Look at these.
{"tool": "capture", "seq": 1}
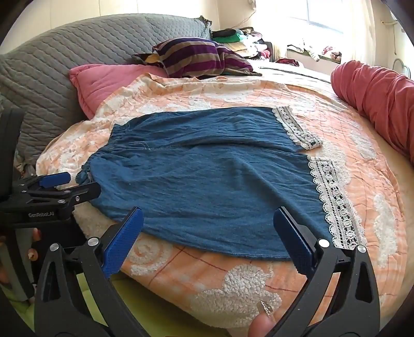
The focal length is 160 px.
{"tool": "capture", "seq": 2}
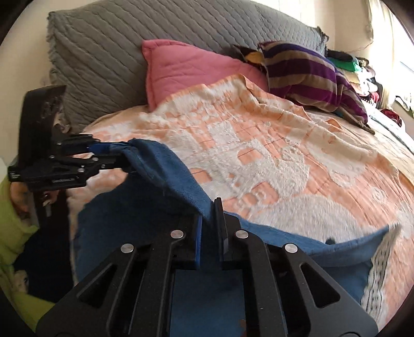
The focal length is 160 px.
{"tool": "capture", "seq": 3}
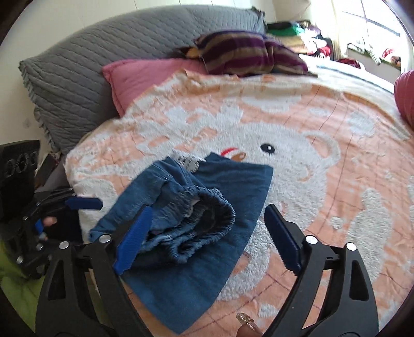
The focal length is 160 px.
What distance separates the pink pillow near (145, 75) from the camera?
23.4 inches
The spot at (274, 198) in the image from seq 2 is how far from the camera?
9.8 inches
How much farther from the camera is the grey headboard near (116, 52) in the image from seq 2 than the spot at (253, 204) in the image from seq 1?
8.9 inches
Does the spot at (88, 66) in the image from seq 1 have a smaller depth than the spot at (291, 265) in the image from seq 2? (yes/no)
no
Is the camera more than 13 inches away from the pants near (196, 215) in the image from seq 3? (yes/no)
no
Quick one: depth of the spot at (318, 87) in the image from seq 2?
17.0 inches
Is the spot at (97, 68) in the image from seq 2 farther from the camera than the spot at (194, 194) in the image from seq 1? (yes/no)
yes
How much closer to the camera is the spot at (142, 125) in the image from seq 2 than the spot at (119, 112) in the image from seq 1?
4.0 inches
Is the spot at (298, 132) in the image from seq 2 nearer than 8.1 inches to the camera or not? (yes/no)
no
